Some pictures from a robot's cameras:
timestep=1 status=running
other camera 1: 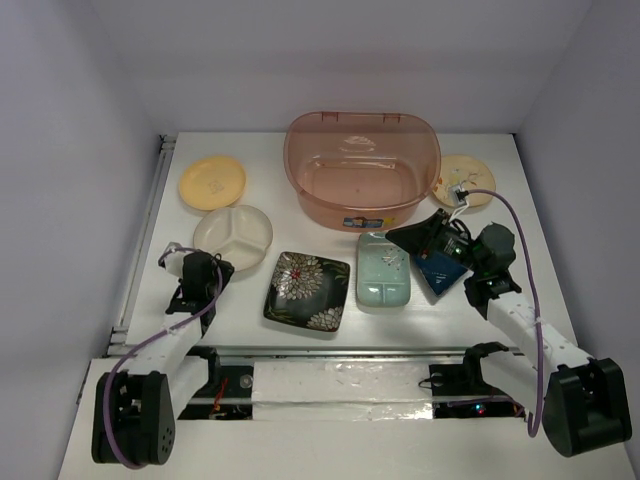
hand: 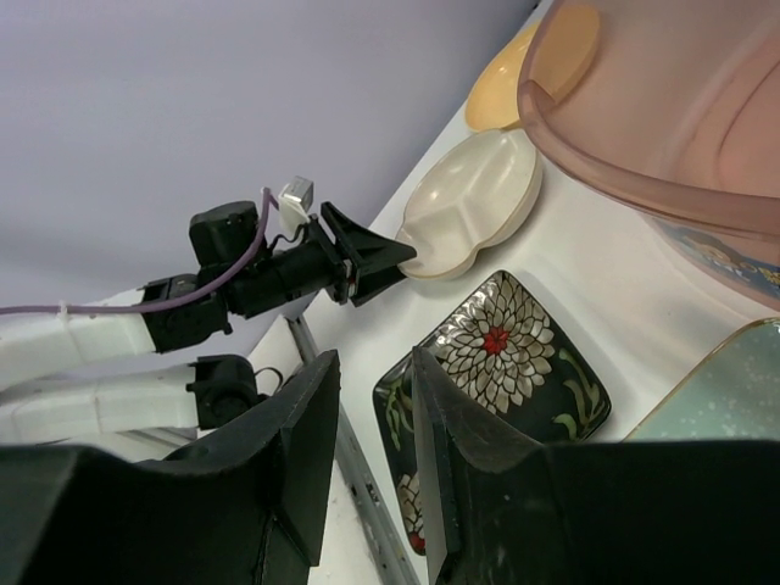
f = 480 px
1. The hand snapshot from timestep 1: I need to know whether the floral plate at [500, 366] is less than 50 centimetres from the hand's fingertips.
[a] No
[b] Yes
b
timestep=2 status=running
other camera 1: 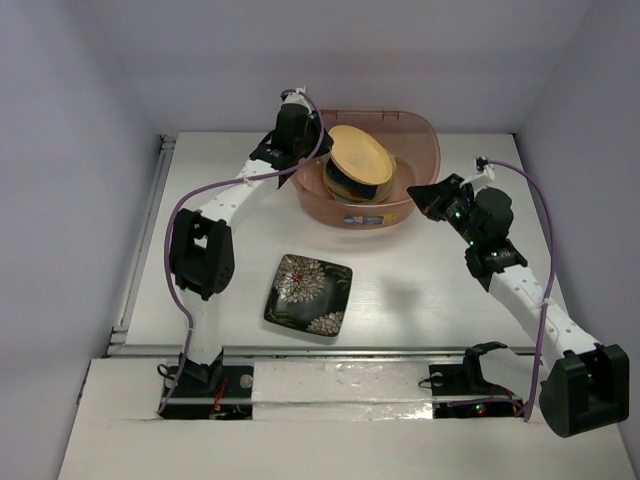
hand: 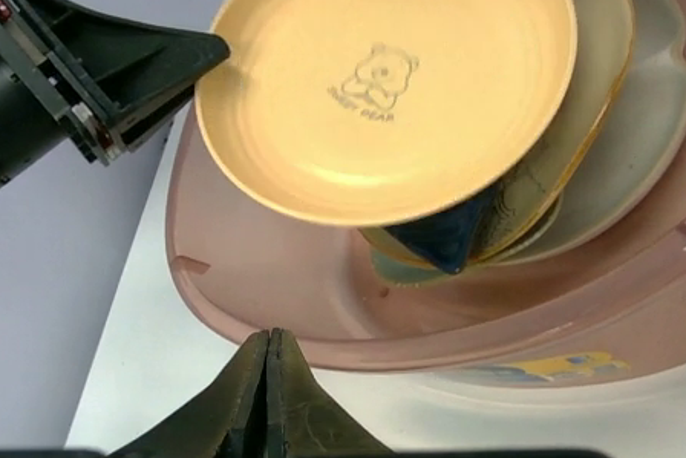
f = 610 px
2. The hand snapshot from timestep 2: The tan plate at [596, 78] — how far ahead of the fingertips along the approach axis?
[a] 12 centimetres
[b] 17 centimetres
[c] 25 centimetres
b
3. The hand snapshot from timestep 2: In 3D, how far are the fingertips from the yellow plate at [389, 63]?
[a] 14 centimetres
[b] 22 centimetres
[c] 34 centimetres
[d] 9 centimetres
b
